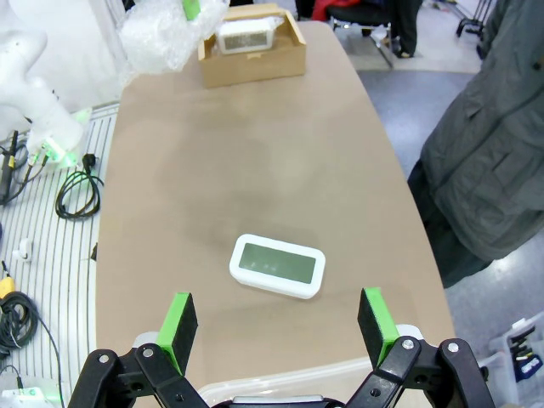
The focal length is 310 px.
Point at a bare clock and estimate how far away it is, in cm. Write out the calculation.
Pixel: (278, 265)
Edge pixels: (232, 256), (322, 276)
Size in the image = √((322 − 232)² + (276 − 256)²) = 92 px
Physical size ≈ 13.6 cm
Depth = focal length × physical size / size in the image = 310 × 13.6 / 92 = 45.8 cm
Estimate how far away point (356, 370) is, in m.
0.399
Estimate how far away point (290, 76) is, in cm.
69.9
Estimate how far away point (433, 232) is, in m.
0.711
